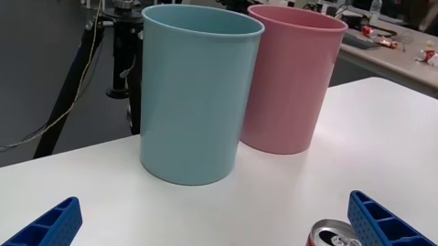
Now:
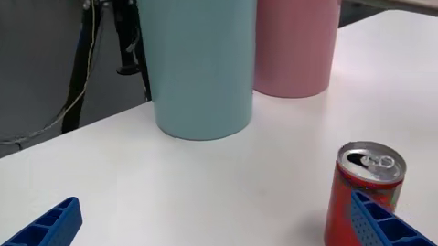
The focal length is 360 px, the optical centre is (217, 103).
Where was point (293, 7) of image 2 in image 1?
[287, 71]
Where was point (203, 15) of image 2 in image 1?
[205, 71]
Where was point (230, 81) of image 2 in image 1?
[219, 134]
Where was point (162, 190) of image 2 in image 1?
[137, 232]
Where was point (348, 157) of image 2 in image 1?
[320, 234]
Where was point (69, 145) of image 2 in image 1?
[51, 169]
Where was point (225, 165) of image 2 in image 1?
[201, 214]
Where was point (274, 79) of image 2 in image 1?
[260, 133]
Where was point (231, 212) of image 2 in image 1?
out of view
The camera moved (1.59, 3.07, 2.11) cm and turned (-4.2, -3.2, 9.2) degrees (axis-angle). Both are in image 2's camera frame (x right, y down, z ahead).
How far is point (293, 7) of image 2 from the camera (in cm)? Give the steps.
In image 1: (287, 71)
Lens distortion: small
With the camera's turn undone = (287, 71) rotated by (4.2, 3.2, -9.2) degrees = (301, 31)
Shift in y = 31 - 7 = 24 px
Pixels from centre = 31 - 103 = -72 px
Depth = (focal length * move down - pixels from centre * move ahead) / shift = (360 * 3.07 - (-72) * 2.11) / 24 = (1105.2 - (-151.92)) / 24 = 1257.12 / 24 = 52.4 cm
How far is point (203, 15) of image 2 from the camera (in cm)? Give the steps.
In image 1: (205, 71)
Lens distortion: small
With the camera's turn undone = (205, 71) rotated by (4.2, 3.2, -9.2) degrees = (218, 45)
Shift in y = 45 - 15 = 30 px
Pixels from centre = 45 - 103 = -58 px
Depth = (focal length * move down - pixels from centre * move ahead) / shift = (360 * 3.07 - (-58) * 2.11) / 30 = (1105.2 - (-122.38)) / 30 = 1227.58 / 30 = 40.9 cm
